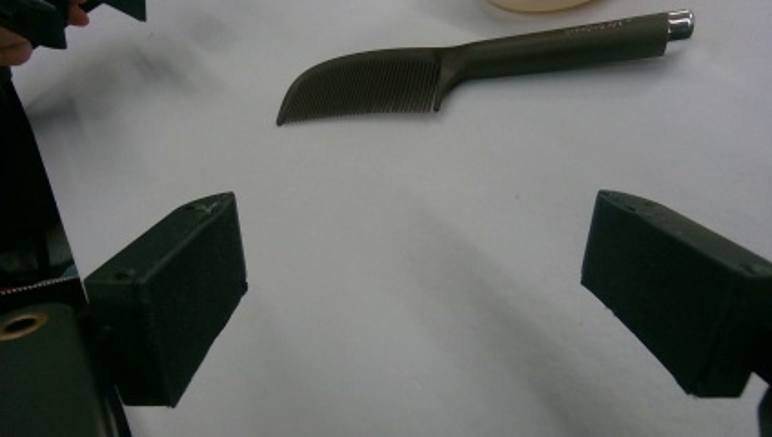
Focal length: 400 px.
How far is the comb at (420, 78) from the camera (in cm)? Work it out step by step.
Real size: about 20.8 cm
Endpoints: (285, 96), (666, 46)
Size in pixels = sqrt((666 - 285)^2 + (96 - 46)^2) = 384 px
Depth = focal length * real size / size in pixels = 400 * 20.8 / 384 = 21.7 cm
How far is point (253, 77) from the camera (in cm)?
28.6
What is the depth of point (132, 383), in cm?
6.7
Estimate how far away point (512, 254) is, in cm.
16.0
